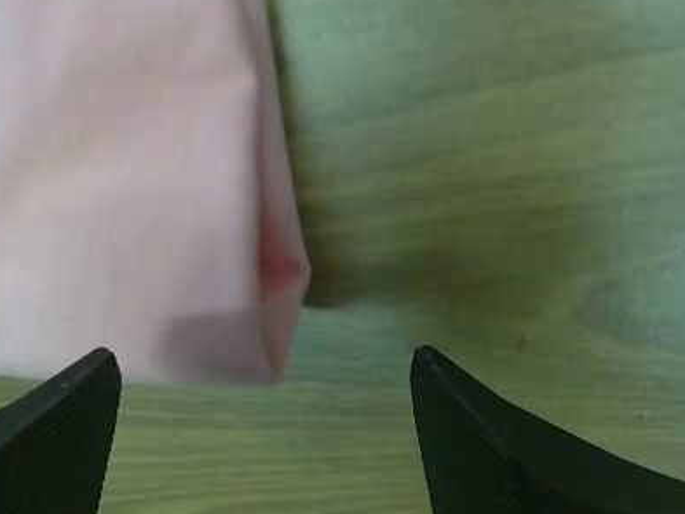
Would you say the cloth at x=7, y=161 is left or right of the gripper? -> Left, I think.
